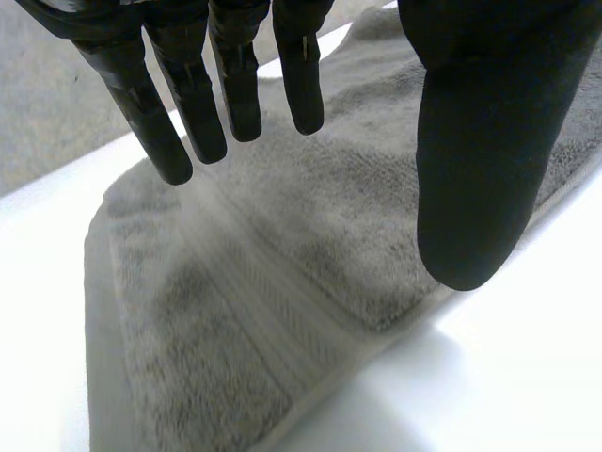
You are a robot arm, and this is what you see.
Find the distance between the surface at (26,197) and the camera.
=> Along the camera's viewing axis, the surface at (26,197) is 0.501 meters out.
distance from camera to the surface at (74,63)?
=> The range from the camera to the surface at (74,63) is 0.539 meters.
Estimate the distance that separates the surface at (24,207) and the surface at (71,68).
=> The actual distance between the surface at (24,207) and the surface at (71,68) is close to 0.223 meters.
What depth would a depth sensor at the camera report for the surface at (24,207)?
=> The range from the camera to the surface at (24,207) is 0.464 meters.
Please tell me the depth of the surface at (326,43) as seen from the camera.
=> The estimated depth of the surface at (326,43) from the camera is 0.679 meters.
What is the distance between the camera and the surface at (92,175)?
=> The distance from the camera to the surface at (92,175) is 0.486 meters.
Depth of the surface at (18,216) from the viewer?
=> The image puts the surface at (18,216) at a depth of 0.447 meters.
